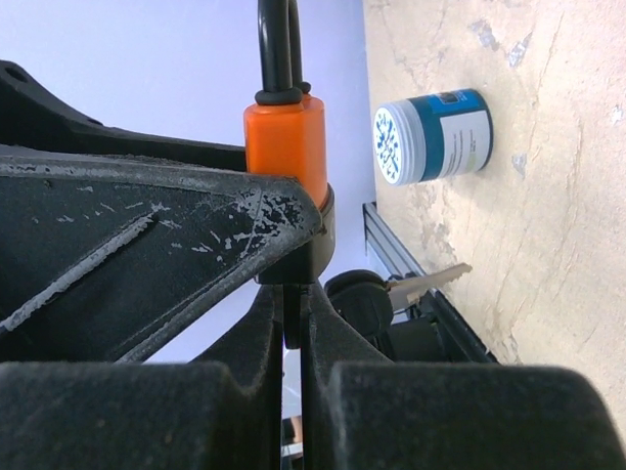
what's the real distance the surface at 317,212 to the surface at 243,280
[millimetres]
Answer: 22mm.
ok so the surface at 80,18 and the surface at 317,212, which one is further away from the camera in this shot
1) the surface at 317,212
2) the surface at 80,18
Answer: 2
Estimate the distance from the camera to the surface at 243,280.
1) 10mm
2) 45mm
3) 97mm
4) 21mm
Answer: 3
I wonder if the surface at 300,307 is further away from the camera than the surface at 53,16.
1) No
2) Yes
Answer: 1
